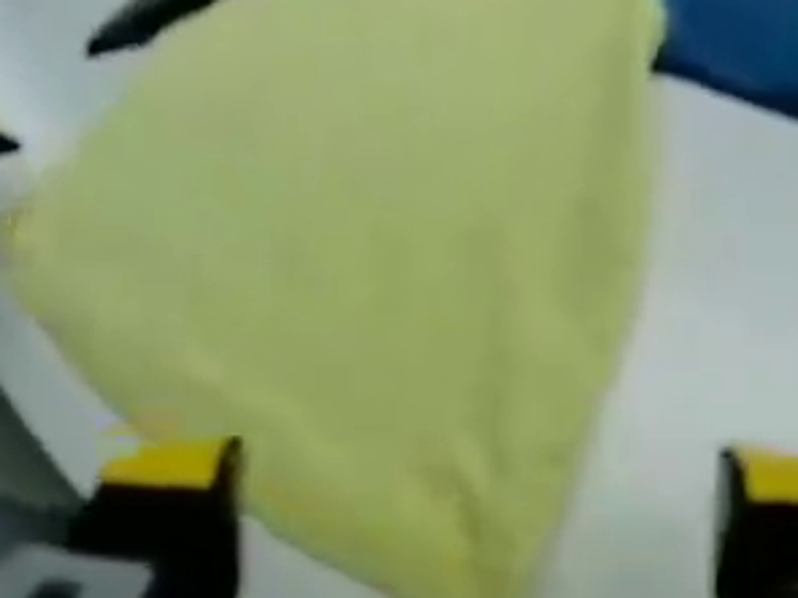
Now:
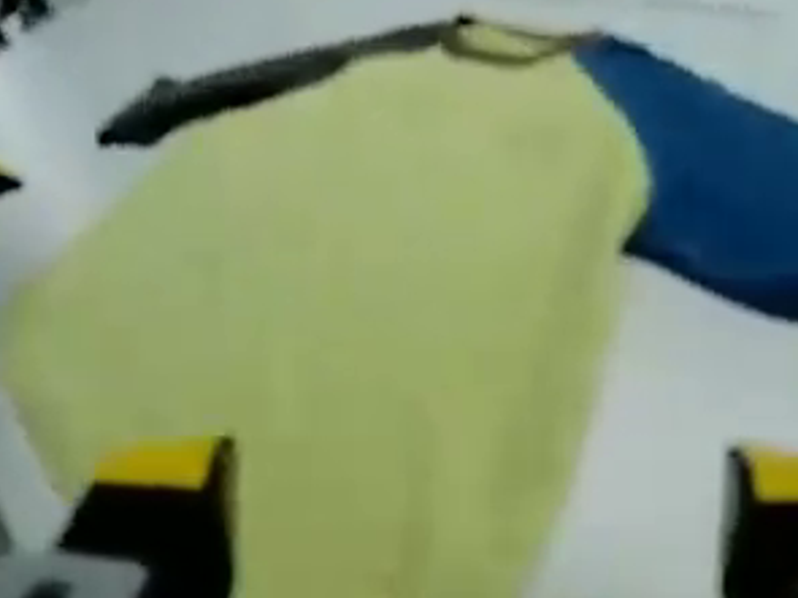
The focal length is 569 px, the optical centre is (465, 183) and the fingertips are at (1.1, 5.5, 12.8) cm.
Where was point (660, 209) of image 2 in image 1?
[681, 33]
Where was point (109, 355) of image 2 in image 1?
[133, 239]
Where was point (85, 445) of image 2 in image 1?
[117, 335]
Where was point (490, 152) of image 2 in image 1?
[501, 3]
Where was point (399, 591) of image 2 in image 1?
[488, 405]
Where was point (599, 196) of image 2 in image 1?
[618, 26]
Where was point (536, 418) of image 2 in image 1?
[595, 219]
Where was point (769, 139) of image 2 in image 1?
out of view
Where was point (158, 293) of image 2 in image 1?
[177, 168]
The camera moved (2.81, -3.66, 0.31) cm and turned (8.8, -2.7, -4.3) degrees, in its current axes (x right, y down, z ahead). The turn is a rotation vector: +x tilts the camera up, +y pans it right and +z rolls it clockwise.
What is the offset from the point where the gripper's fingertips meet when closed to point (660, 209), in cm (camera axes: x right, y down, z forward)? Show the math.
In image 1: (681, 33)
Lens distortion: too large to triangulate
Estimated depth ≈ 25.6 cm
Right of the camera ≈ 9.2 cm
Down from the camera ≈ 1.2 cm
From the fingertips = (right, down, depth) - fingertips = (9.2, 1.2, 25.6) - (1.1, 5.5, 12.8) = (8.1, -4.3, 12.8) cm
Between the fingers? no
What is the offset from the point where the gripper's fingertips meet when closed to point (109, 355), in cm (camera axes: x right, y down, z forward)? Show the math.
In image 1: (133, 239)
Lens distortion: too large to triangulate
Estimated depth ≈ 24.0 cm
Right of the camera ≈ -18.2 cm
Down from the camera ≈ 8.8 cm
From the fingertips = (right, down, depth) - fingertips = (-18.2, 8.8, 24.0) - (1.1, 5.5, 12.8) = (-19.3, 3.3, 11.2) cm
Between the fingers? no
